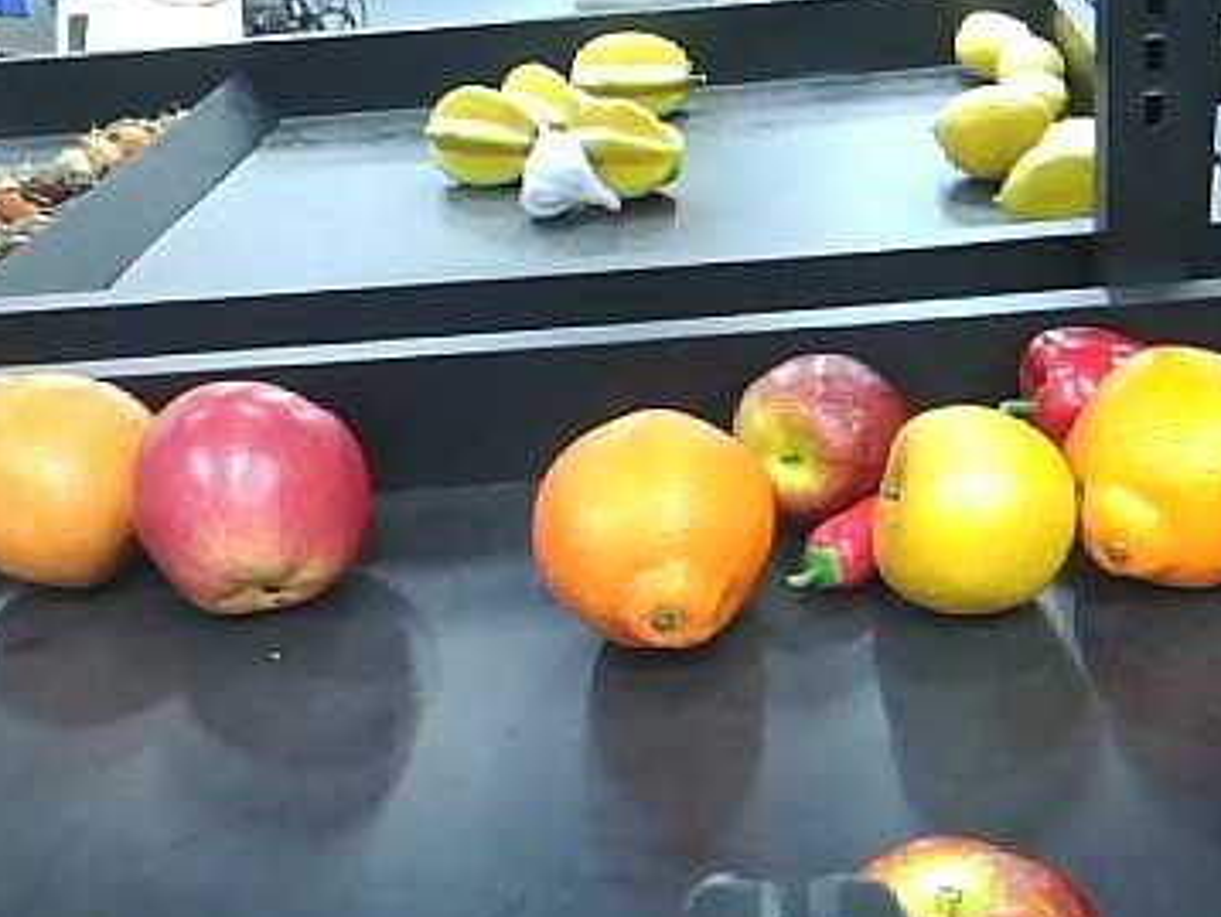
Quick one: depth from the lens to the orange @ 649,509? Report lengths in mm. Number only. 639
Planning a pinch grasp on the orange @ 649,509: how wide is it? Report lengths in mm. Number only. 94
